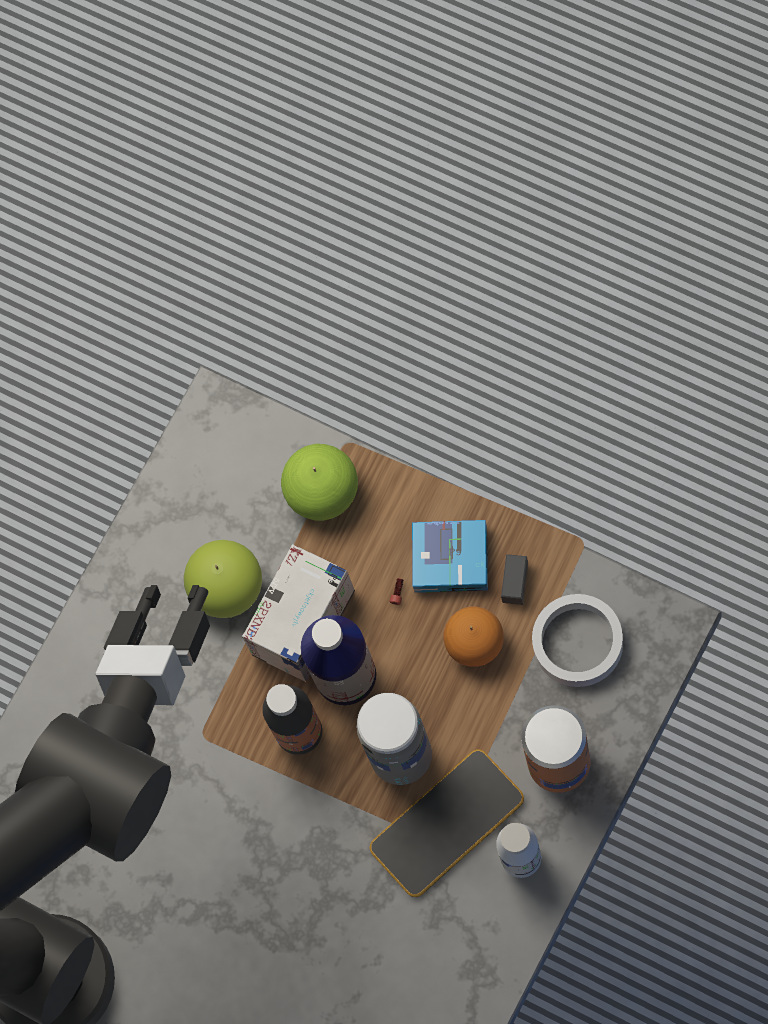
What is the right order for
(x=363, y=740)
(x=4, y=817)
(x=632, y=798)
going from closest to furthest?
1. (x=4, y=817)
2. (x=363, y=740)
3. (x=632, y=798)

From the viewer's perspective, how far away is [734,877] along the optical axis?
4073 mm

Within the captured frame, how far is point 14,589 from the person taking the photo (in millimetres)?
4296

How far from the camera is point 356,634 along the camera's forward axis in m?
3.184

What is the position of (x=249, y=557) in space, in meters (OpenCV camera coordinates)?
(-0.144, 0.049, 3.293)

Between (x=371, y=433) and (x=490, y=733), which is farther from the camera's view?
(x=371, y=433)

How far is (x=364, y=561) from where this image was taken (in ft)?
10.965

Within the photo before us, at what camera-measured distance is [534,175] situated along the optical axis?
440.6 centimetres

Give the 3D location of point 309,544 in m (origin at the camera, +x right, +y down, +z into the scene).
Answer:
(-0.081, 0.035, 3.354)

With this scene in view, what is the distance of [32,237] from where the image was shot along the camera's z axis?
4.456 m

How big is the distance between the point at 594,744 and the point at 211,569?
17.54 inches

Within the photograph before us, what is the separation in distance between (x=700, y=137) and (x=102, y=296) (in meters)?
0.883

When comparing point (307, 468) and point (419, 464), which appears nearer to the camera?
point (307, 468)

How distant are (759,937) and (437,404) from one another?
86.5 cm

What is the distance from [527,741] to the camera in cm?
313.9

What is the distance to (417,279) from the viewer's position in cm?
437.5

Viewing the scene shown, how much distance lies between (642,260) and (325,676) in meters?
1.347
